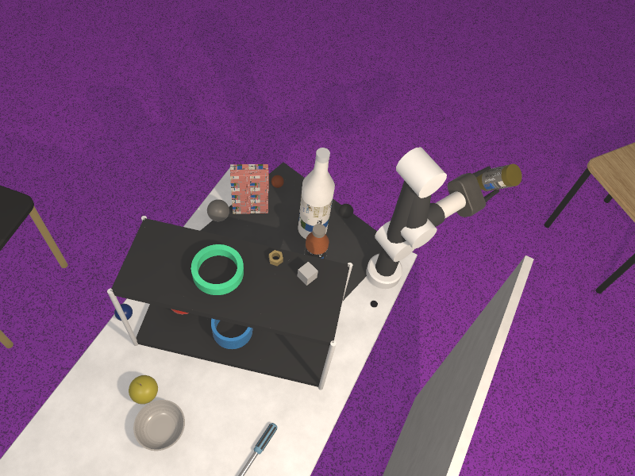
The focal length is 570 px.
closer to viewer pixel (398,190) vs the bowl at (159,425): bowl at (159,425)
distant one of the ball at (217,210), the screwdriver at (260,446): ball
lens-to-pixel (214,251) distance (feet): 4
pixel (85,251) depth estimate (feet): 8
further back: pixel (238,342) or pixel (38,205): pixel (38,205)
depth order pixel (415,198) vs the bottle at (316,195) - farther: bottle at (316,195)
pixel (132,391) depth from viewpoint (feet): 4
